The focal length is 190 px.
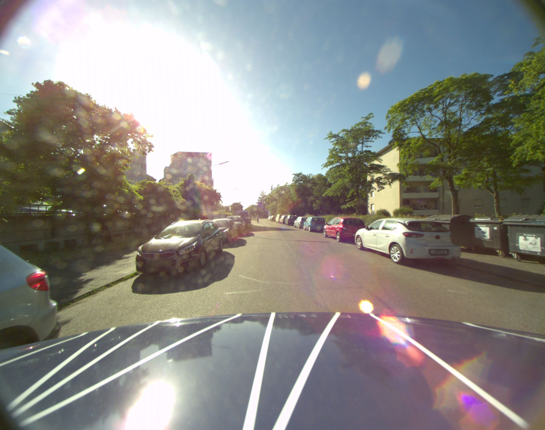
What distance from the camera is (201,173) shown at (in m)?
48.1

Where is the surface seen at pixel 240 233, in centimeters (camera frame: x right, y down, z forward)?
(-275, 141, 1611)

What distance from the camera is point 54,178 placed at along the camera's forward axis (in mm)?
8801

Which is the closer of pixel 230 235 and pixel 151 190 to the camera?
pixel 230 235

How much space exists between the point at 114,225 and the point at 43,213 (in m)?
3.48

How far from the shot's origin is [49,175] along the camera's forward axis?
7.46m

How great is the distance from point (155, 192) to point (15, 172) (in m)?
8.82

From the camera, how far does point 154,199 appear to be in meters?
15.2

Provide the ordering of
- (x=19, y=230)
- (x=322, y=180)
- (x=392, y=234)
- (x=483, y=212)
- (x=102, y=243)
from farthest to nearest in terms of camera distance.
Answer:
(x=322, y=180) → (x=483, y=212) → (x=102, y=243) → (x=19, y=230) → (x=392, y=234)

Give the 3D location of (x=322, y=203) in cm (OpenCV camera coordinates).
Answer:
(1281, -356, 5005)

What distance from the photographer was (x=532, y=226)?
550cm

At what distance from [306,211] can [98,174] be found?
47003mm

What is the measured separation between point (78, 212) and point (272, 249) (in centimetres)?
1063

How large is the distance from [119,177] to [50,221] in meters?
3.61

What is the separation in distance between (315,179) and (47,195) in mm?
47502

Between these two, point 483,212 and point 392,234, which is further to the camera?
point 483,212

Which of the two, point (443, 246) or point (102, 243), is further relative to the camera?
point (102, 243)

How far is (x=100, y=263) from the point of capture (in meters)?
6.93

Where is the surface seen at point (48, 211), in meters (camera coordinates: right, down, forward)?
(-10.76, -0.27, 9.16)

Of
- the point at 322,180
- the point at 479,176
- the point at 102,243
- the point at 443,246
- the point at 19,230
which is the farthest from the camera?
the point at 322,180

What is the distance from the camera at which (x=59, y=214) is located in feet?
27.6

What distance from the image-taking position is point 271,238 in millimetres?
13516

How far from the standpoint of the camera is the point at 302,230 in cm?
2145
